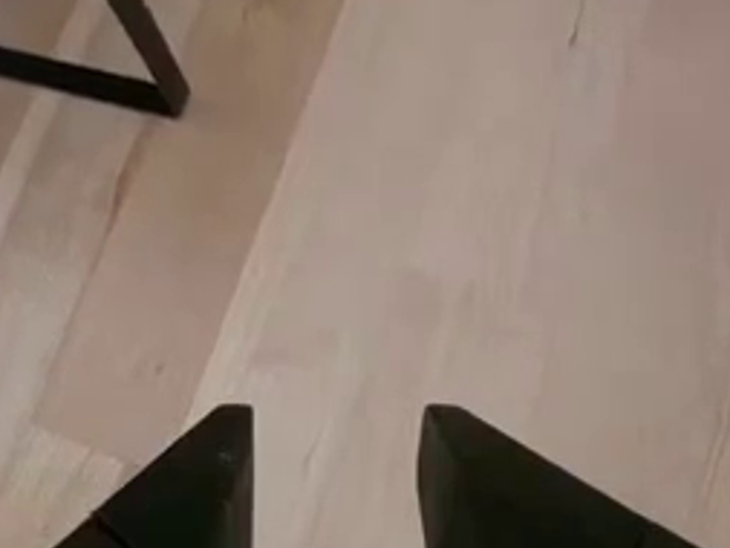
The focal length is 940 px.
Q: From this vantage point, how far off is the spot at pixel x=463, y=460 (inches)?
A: About 3.5 in
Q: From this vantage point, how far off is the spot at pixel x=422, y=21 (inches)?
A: About 12.4 in
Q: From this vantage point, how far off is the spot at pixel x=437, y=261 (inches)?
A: About 11.2 in
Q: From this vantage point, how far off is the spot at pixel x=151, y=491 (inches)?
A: About 3.1 in
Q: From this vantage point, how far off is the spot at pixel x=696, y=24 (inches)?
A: About 12.0 in
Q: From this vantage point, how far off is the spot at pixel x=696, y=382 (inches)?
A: About 10.5 in
